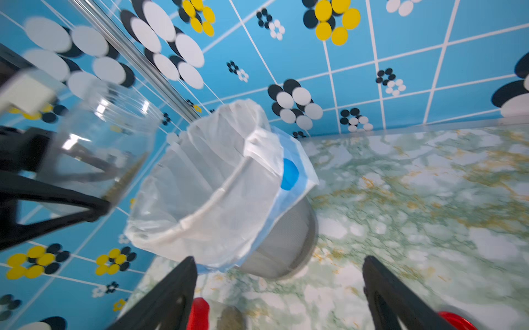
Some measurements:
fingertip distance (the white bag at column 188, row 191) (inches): 12.5
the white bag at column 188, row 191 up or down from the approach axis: down
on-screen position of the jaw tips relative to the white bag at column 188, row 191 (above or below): below
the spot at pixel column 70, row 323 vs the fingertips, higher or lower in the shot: lower
